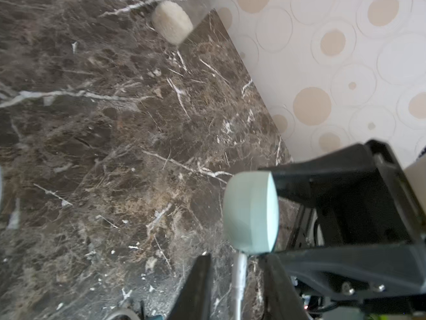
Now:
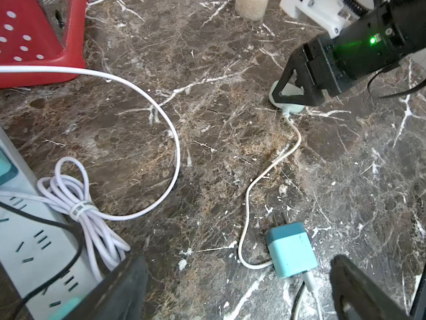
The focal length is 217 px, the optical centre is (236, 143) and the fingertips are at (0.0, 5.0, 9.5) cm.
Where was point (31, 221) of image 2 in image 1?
out of view
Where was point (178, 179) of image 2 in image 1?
out of view
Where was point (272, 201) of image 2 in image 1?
[134, 282]
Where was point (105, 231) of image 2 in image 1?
out of view
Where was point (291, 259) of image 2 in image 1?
out of view
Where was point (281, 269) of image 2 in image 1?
out of view
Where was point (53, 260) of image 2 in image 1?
out of view
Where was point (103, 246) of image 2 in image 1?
out of view
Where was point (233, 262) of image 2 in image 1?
out of view
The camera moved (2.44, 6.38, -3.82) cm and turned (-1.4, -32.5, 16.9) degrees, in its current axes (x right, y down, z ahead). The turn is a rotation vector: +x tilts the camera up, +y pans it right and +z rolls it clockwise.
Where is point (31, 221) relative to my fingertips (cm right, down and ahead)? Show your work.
Match in image 1: out of view, so can't triangulate
Depth by eye ≈ 19.2 cm
Right of the camera ≈ -18.1 cm
Down from the camera ≈ 6.5 cm
Offset = (right, down, depth) - fingertips = (-18.1, 6.5, 19.2) - (0.0, 5.0, 9.5) = (-18.1, 1.5, 9.7) cm
If I closed now, would that point be between the fingertips? no
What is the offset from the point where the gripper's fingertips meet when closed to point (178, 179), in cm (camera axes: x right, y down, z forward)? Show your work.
Match in image 1: out of view, so can't triangulate
Depth by eye ≈ 26.6 cm
Right of the camera ≈ -7.1 cm
Down from the camera ≈ 4.1 cm
Offset = (right, down, depth) - fingertips = (-7.1, 4.1, 26.6) - (0.0, 5.0, 9.5) = (-7.1, -0.9, 17.1) cm
If I closed now, would that point be between the fingertips? no
